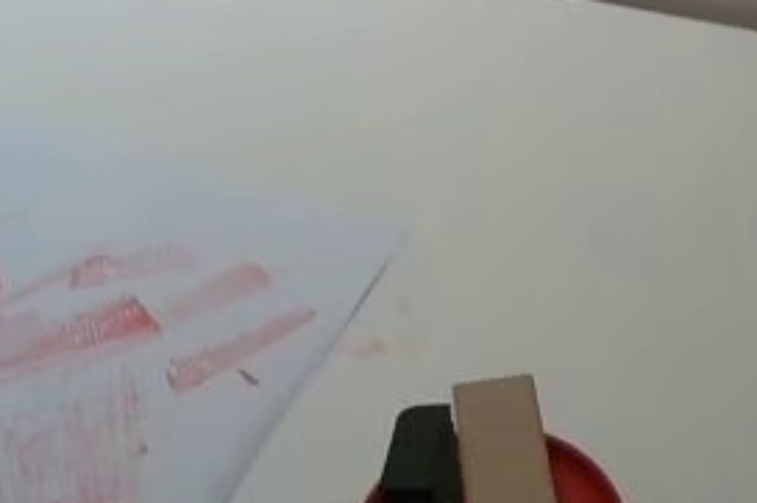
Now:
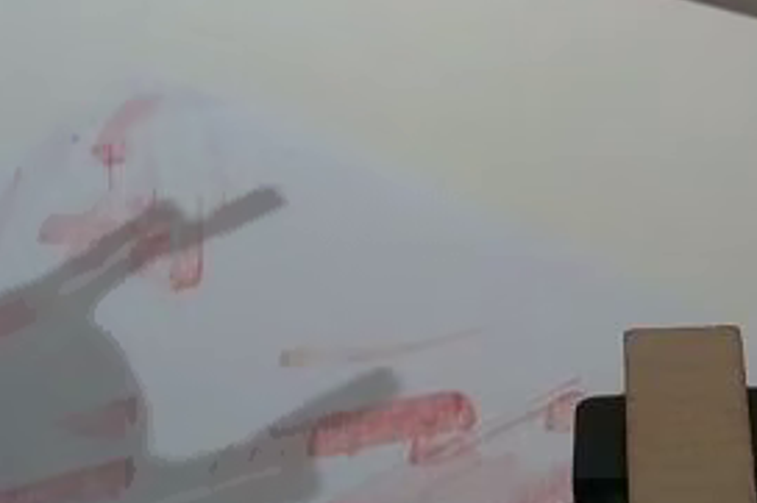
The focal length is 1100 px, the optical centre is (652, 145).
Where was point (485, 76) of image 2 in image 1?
[25, 9]
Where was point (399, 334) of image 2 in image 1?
out of view
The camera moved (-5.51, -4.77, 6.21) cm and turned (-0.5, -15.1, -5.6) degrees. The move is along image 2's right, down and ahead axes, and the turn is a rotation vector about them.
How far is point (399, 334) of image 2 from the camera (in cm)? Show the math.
Match in image 1: out of view, so can't triangulate
Depth ≈ 30.5 cm
